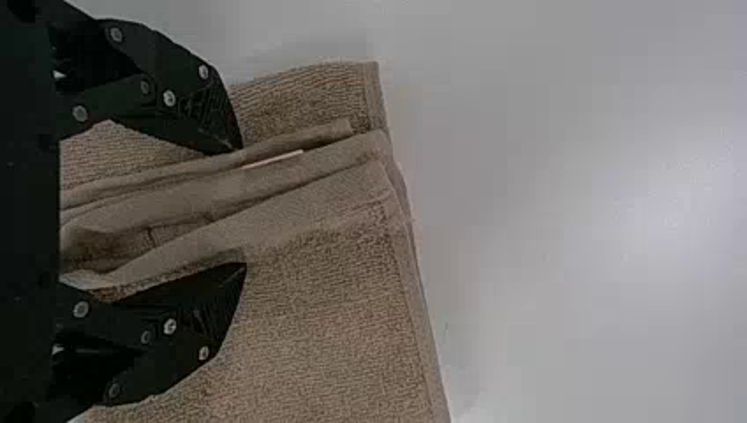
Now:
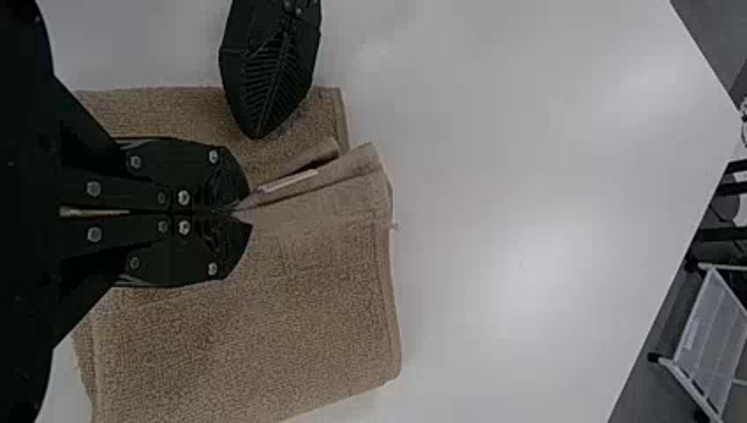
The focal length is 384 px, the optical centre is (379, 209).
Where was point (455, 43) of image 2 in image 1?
out of view
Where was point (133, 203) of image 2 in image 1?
on the gripper
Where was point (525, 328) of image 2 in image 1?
out of view
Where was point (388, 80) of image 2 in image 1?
out of view
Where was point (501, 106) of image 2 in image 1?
out of view
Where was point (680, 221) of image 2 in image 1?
out of view
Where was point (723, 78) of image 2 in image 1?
out of view
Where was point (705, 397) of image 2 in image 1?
out of view
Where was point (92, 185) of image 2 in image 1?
on the gripper
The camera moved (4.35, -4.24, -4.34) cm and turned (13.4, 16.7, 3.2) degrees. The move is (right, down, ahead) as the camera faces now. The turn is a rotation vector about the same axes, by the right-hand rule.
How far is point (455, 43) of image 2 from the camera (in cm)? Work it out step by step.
Same point in image 1: out of view, so can't triangulate
Depth ≈ 36.6 cm
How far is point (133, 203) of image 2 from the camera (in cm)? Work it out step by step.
Same point in image 1: it moves with the camera, so can't triangulate
Depth ≈ 12.2 cm
